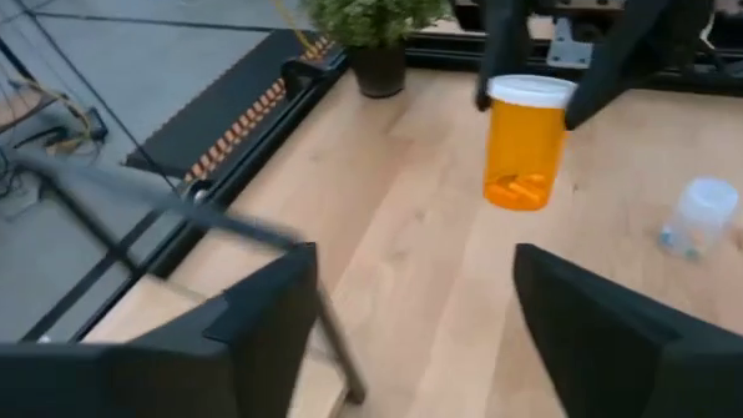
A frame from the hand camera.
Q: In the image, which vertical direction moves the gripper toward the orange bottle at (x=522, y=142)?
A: Up.
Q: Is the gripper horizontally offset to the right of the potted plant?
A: Yes.
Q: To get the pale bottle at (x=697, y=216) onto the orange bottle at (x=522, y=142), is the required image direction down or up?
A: Up.
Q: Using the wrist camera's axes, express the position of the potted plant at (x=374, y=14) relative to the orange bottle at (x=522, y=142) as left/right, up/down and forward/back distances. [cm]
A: Left 7.8 cm, then up 16.3 cm, then forward 21.5 cm.
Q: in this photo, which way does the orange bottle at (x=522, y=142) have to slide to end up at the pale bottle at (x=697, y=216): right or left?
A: Right.
